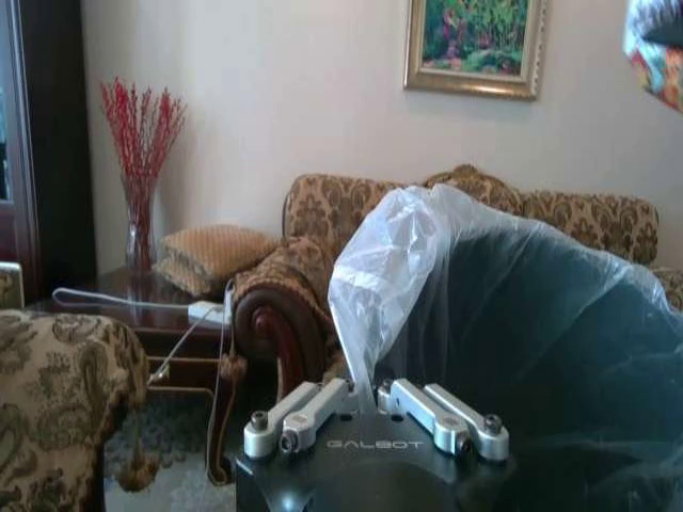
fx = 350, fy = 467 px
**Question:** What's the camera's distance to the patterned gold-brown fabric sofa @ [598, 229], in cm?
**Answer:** 185.8

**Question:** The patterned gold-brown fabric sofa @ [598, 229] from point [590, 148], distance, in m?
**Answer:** 0.525

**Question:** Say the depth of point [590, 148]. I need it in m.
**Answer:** 2.154

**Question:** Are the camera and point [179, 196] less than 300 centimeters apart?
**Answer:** yes

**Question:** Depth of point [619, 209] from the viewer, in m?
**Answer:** 1.889

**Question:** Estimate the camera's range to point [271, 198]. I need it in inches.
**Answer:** 81.6

